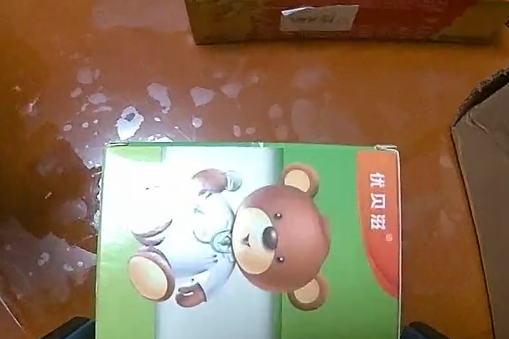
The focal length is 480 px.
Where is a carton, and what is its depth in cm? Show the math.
Pixel: (248, 287)
Opposite edges: (96, 304), (399, 306)
Span in pixels = √((399 - 96)² + (306 - 304)²) = 303 px
True span ≈ 7.5 cm
Distance = focal length · true span / span in pixels = 480 · 7.5 / 303 = 11.9 cm
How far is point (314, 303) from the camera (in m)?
0.113
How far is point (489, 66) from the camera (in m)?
0.205
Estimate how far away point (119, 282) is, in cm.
11.2
